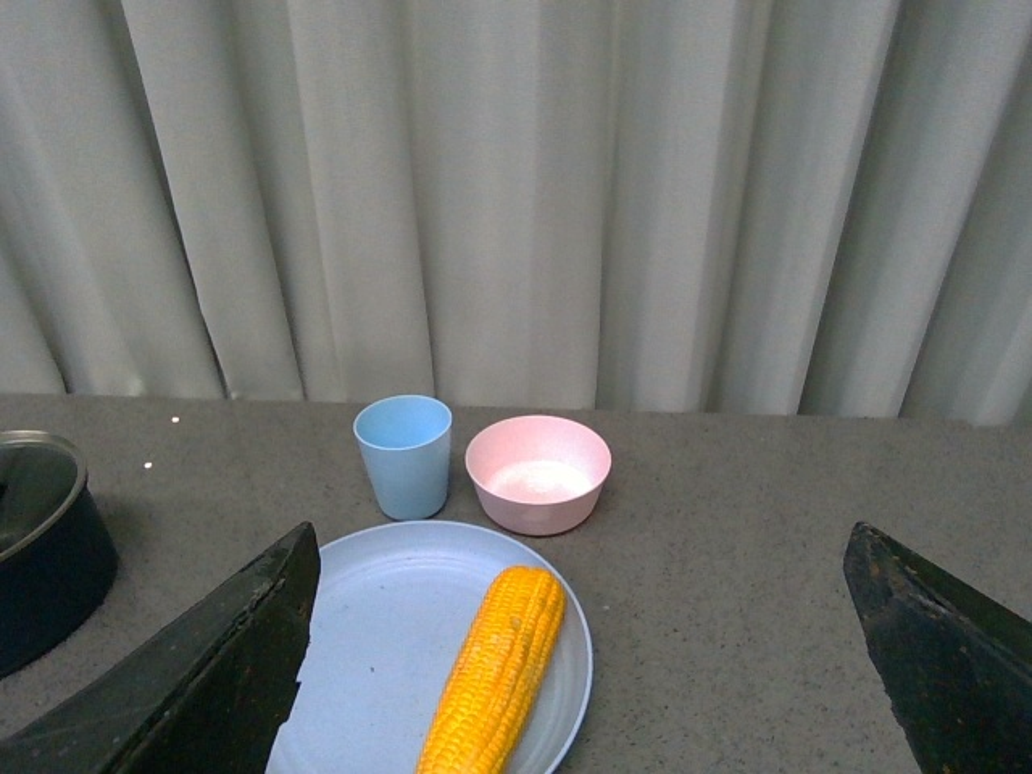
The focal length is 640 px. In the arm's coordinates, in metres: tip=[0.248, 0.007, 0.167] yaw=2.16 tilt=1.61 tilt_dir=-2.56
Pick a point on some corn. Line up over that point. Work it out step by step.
Corn: pixel (503, 660)
Spot straight below the gripper: below the image
Error right in the image ≈ -0.022 m
Error up in the image ≈ 0.171 m
Image right, in the arm's axes = (cos(yaw), sin(yaw)) = (cos(2.16), sin(2.16)) = (-0.556, 0.831)
Image up, in the arm's axes = (-sin(yaw), cos(yaw)) = (-0.831, -0.556)
Move = error right · image right + error up · image up = -0.022 · (-0.556, 0.831) + 0.171 · (-0.831, -0.556) = (-0.130, -0.113) m
Target = tip + move = (0.248, 0.007) + (-0.130, -0.113) = (0.118, -0.106) m
Distance to move = √((-0.130)² + (-0.113)²) = 0.172 m
Lined up before the move (within 0.02 m)? 0.172 ≥ 0.02, so no
